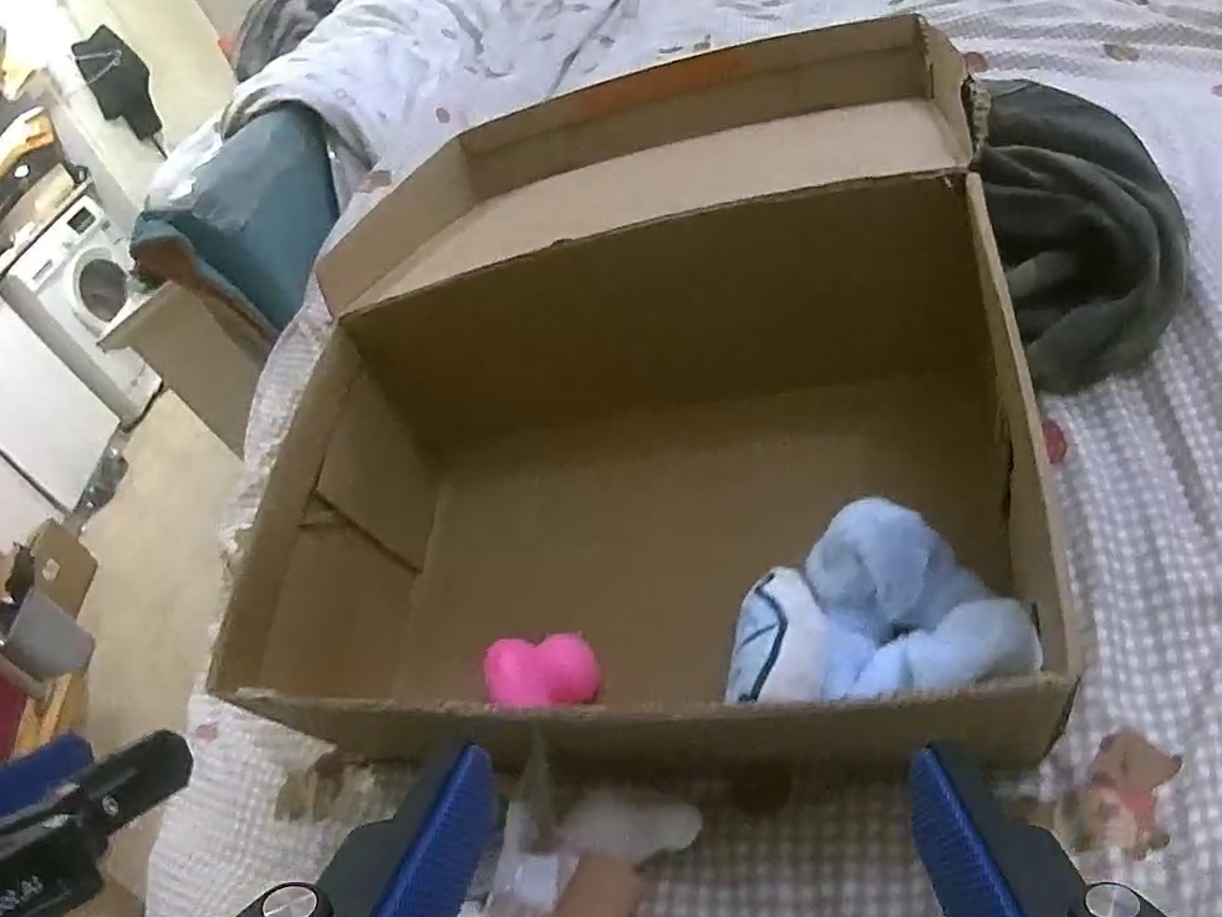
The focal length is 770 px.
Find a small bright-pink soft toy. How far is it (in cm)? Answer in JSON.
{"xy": [545, 670], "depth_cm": 27.8}
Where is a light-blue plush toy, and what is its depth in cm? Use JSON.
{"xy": [887, 617], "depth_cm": 24.9}
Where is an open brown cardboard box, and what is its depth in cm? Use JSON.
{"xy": [663, 319], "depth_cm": 31.0}
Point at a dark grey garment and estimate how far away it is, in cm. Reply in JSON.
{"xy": [1086, 256], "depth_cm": 29.2}
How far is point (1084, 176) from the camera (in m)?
0.281
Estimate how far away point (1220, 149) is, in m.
0.351
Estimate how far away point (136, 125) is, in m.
2.159
